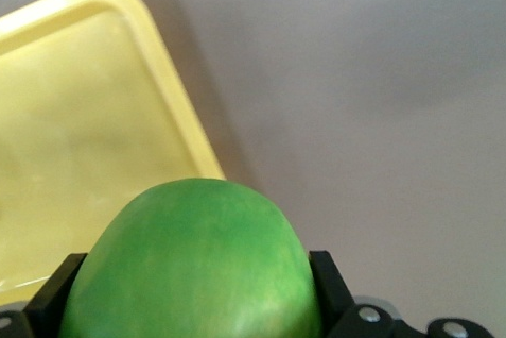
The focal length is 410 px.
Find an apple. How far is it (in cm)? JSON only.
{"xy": [196, 276], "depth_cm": 10.8}
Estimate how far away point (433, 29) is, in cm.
30.0
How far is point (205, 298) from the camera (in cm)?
10.5
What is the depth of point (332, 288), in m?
0.122
